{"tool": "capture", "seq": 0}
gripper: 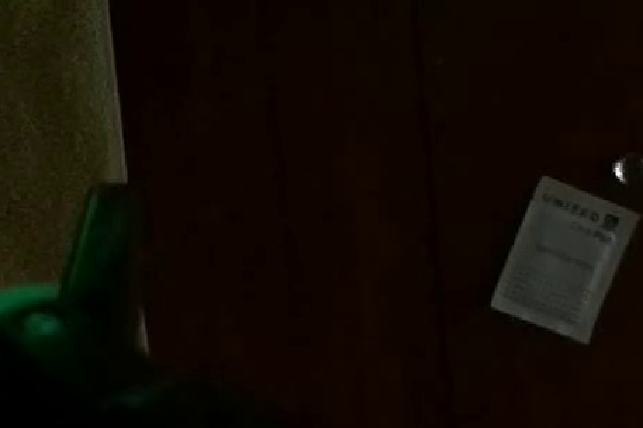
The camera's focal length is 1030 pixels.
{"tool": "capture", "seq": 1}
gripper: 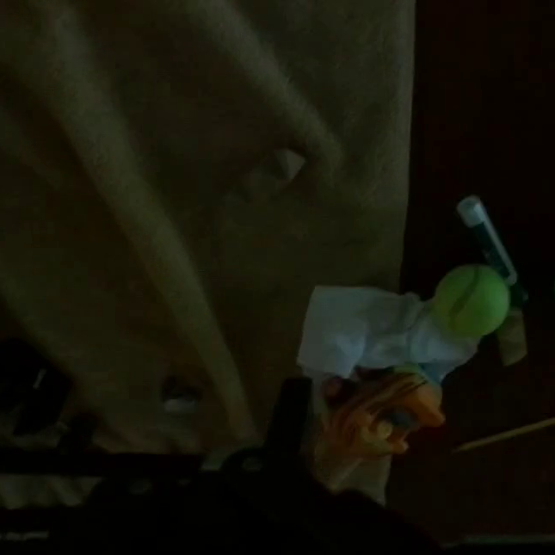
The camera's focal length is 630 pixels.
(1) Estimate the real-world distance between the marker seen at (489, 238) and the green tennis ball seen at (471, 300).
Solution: 2.1 in.
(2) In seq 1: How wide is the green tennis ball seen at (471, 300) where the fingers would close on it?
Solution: 2.6 in.
